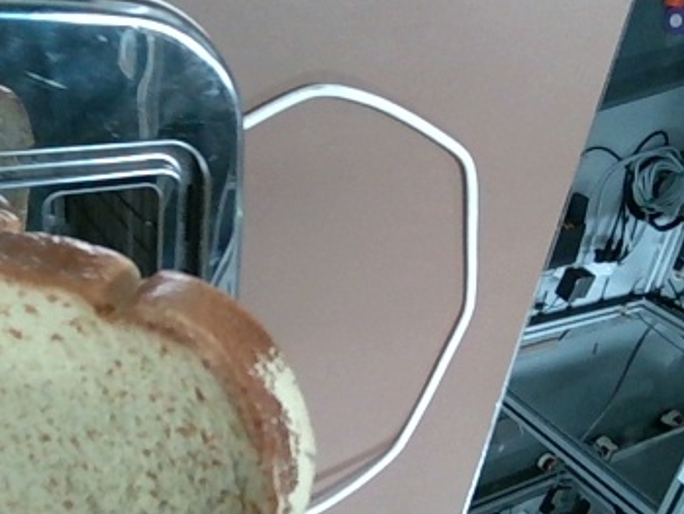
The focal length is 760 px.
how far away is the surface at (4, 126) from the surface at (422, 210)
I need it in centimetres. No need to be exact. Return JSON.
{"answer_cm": 40}
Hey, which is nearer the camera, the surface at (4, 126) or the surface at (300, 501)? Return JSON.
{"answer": "surface at (300, 501)"}
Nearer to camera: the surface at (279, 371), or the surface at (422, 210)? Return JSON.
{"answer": "surface at (279, 371)"}
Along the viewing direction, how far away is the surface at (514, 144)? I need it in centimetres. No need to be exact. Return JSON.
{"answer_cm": 59}
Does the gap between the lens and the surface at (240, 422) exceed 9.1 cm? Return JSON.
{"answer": true}
